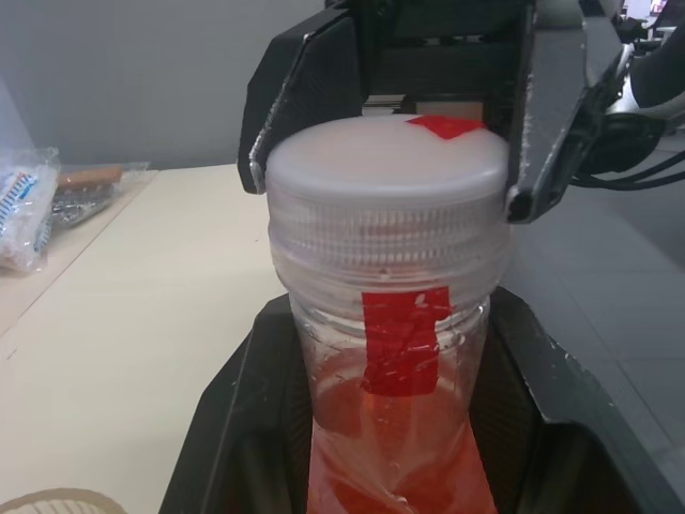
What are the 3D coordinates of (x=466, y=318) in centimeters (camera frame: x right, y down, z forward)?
(1.8, 0.9, 6.1)

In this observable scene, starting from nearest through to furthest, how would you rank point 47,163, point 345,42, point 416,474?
point 416,474 < point 345,42 < point 47,163

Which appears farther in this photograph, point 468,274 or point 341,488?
point 341,488

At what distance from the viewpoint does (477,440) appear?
0.07 meters

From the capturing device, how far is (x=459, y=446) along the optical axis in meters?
0.08

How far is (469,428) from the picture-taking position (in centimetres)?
7.8

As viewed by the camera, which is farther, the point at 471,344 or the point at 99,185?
the point at 99,185

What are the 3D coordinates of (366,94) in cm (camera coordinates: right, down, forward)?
(0.7, -4.5, 11.8)

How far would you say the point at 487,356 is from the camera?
6.7 centimetres

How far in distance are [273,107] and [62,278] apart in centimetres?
41.8

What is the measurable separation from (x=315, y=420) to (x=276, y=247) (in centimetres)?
3.3

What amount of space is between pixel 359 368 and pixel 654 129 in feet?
0.97

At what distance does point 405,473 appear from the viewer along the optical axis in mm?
73

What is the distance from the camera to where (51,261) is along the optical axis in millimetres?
427

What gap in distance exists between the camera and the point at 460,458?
7.8 centimetres

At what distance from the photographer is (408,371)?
0.06m

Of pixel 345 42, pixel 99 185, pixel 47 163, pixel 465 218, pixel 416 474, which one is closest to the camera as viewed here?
pixel 465 218

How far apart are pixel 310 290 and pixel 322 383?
0.060 ft

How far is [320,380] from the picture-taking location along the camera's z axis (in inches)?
2.70

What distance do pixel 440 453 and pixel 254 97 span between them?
2.76 inches

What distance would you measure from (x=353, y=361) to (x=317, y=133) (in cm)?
3.6

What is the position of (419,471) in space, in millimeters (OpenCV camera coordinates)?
(14, 38, 73)
